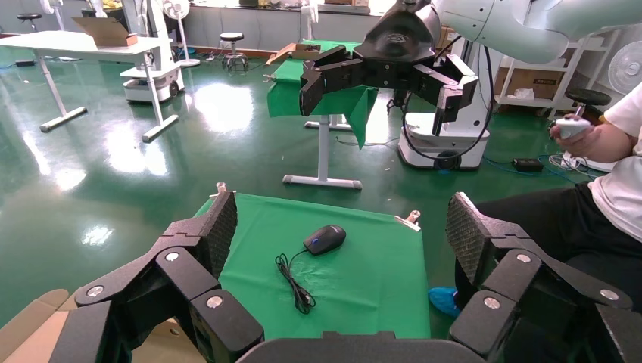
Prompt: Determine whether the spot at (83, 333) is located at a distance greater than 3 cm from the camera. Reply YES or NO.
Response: YES

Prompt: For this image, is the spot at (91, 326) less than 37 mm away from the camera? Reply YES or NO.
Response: NO

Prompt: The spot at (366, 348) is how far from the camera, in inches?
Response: 3

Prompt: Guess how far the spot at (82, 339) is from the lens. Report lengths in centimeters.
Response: 8

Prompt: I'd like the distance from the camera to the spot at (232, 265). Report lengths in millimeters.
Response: 761

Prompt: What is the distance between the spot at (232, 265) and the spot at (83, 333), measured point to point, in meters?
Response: 0.72

